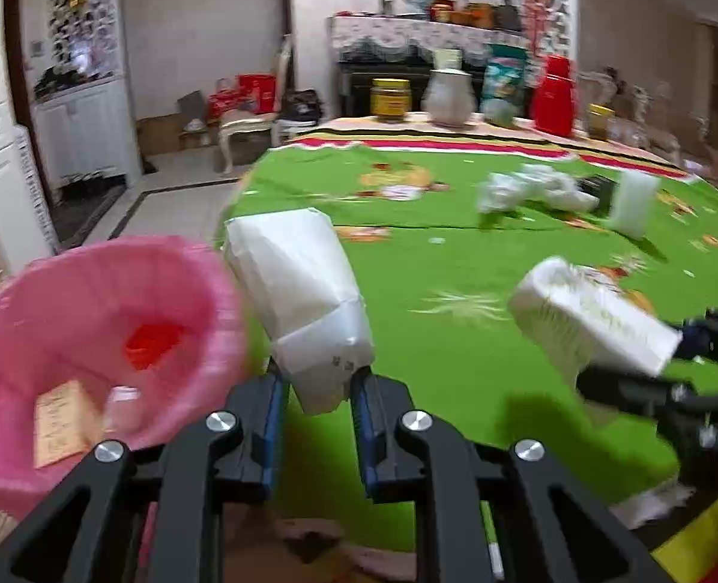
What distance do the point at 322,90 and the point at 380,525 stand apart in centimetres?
284.9

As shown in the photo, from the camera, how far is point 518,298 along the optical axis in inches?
6.96

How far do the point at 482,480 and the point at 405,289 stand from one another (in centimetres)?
22.8

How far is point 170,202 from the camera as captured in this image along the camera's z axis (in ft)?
7.69

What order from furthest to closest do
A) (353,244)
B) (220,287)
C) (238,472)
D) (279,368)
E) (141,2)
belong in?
(141,2) → (353,244) → (220,287) → (279,368) → (238,472)

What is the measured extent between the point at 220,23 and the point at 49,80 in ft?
5.96

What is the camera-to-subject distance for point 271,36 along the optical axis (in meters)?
3.01

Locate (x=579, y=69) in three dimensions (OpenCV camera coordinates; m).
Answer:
(2.263, -2.093, 2.694)

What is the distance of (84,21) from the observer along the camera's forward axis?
183.0 centimetres

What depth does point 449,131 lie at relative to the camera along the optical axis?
31.08 inches

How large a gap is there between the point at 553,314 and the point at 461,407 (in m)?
0.08

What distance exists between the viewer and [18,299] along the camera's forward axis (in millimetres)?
211

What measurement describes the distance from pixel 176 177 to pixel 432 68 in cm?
226.8

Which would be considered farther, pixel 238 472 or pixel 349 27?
pixel 349 27

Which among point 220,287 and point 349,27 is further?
point 349,27

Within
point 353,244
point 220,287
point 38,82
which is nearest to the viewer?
point 220,287

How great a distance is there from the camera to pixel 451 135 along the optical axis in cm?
74.3

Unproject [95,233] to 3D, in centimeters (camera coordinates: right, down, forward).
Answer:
(-172.9, -35.8, 197.1)

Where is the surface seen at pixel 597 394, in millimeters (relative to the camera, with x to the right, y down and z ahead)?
(102, 45, 130)

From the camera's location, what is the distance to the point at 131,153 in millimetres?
2586

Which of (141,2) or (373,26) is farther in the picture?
(141,2)

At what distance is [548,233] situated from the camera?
0.38 metres

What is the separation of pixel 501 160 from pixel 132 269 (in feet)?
1.98
